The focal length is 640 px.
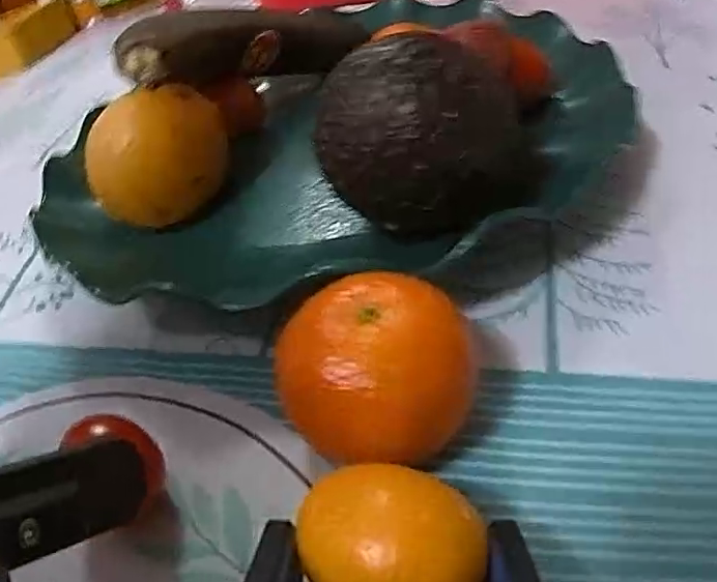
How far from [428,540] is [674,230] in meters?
0.141

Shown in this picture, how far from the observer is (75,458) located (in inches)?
4.40

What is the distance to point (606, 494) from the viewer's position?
0.127 meters

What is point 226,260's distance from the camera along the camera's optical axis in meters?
0.208

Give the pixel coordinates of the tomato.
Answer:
(151, 462)

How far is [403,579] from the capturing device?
97mm

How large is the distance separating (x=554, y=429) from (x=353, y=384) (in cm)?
5.2

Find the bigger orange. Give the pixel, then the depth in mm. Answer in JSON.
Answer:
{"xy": [374, 368], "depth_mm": 125}

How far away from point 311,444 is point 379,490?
3.5 cm

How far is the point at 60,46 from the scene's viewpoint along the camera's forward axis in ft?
1.829

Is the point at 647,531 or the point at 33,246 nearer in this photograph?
the point at 647,531

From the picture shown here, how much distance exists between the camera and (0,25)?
21.05 inches

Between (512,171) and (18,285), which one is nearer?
(512,171)

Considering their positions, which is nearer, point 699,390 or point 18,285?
point 699,390

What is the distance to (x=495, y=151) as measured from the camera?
0.170m

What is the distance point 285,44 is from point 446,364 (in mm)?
196

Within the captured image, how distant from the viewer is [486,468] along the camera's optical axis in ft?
0.454

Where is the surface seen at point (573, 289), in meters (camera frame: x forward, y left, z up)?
(0.176, -0.062, 0.001)

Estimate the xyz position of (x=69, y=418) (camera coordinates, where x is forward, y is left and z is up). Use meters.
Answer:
(0.176, 0.088, -0.037)
